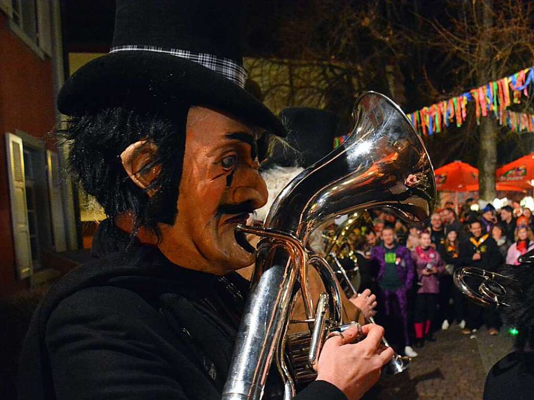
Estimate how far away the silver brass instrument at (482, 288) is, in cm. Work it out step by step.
Endpoints: (453, 272), (511, 280)
Physical size ≈ 24.1 cm
Size in the image = √((511 − 453)² + (280 − 272)²) = 59 px
Focal length ≈ 470 px
Distance = focal length × physical size / size in the image = 470 × 24.1 / 59 = 192.0 cm
